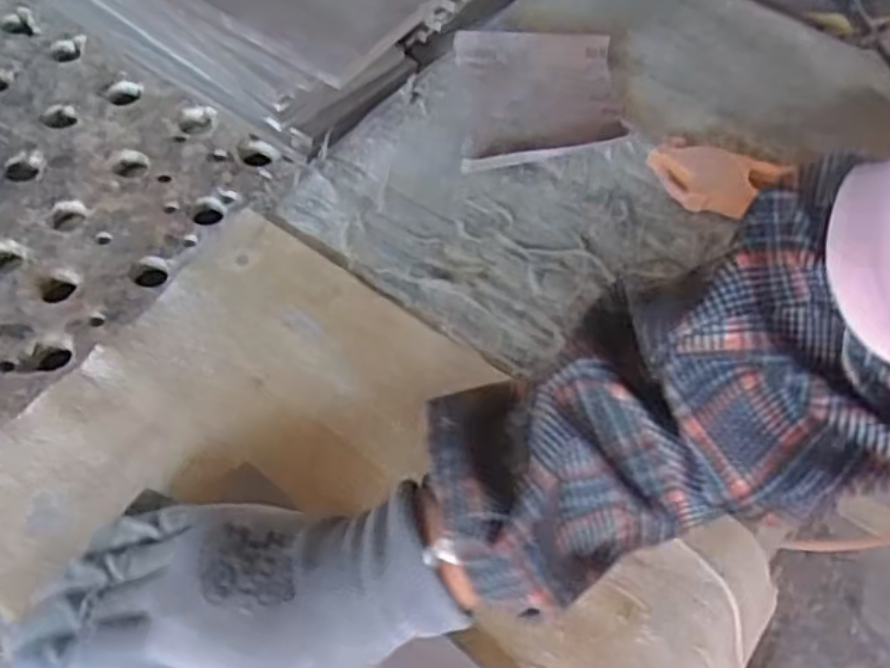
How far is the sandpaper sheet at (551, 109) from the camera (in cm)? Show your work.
Opposite edges: (463, 102), (619, 102)
Physical size ≈ 10.8 cm
Apparent size = 619 - 463 = 156 px
Focal length ≈ 850 px
Distance from the camera = focal length × physical size / apparent size = 850 × 10.8 / 156 = 58.8 cm
